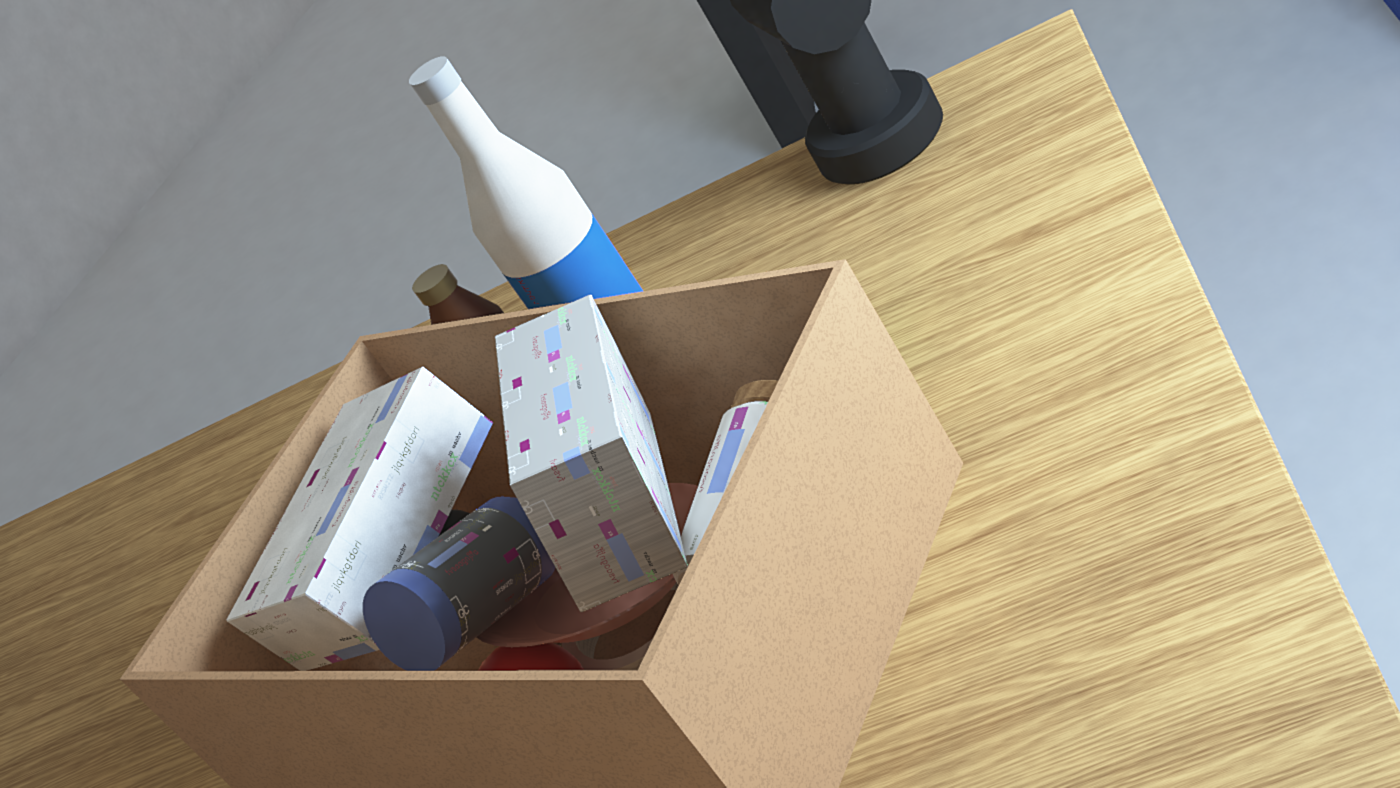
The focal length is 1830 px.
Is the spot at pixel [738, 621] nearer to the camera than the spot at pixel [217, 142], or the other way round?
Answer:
The spot at pixel [738, 621].
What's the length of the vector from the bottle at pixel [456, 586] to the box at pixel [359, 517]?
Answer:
8.6 centimetres.
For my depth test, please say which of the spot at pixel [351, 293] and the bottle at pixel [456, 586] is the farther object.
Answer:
The spot at pixel [351, 293].
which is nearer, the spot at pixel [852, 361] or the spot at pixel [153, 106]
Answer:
The spot at pixel [852, 361].
